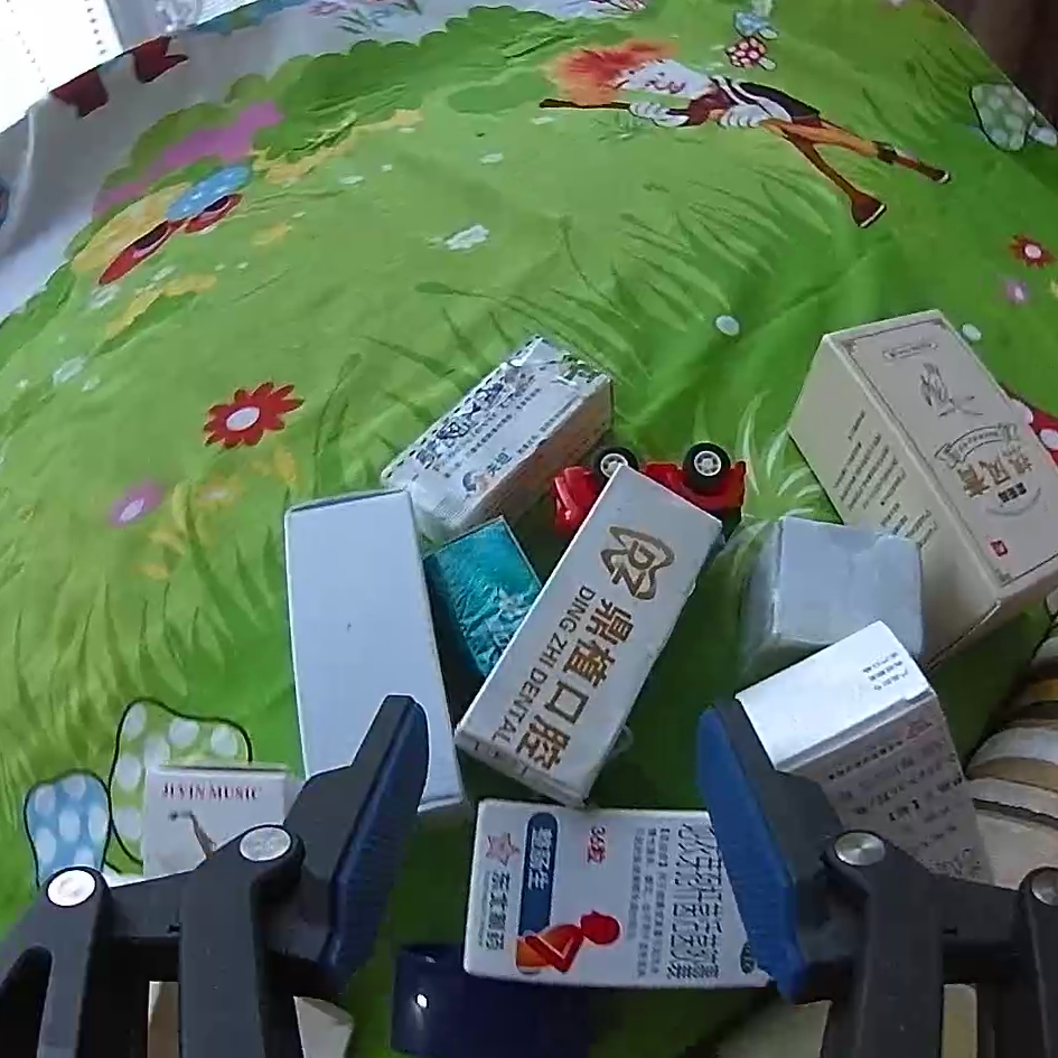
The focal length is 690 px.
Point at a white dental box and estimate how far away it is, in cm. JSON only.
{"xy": [589, 626], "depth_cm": 15.3}
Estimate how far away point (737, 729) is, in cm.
10.1
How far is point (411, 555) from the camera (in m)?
0.17
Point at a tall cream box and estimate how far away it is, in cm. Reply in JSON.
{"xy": [941, 475], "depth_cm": 16.8}
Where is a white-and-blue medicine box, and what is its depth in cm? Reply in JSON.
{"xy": [610, 893], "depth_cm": 13.2}
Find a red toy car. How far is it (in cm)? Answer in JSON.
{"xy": [662, 475], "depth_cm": 18.7}
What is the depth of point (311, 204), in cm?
31.9
